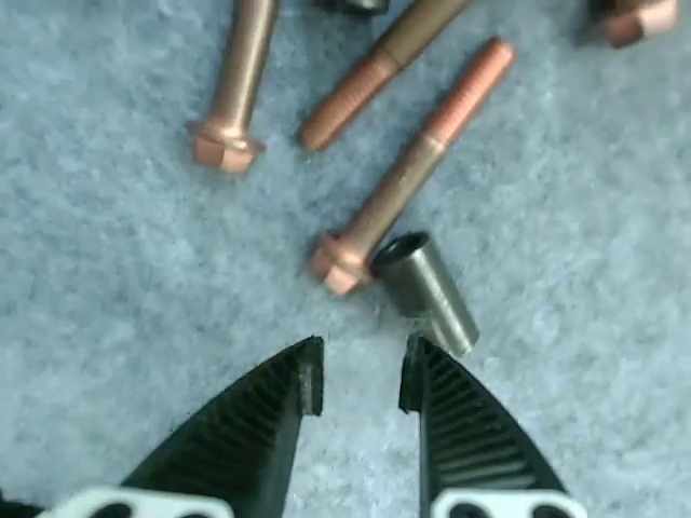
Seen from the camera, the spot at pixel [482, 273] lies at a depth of 14 centimeters.
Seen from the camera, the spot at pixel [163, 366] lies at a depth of 15 centimeters.
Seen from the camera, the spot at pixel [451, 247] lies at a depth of 14 centimeters.
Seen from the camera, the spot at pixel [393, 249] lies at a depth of 13 centimeters.
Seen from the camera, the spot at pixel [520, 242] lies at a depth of 14 centimeters.
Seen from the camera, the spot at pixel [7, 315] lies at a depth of 15 centimeters.
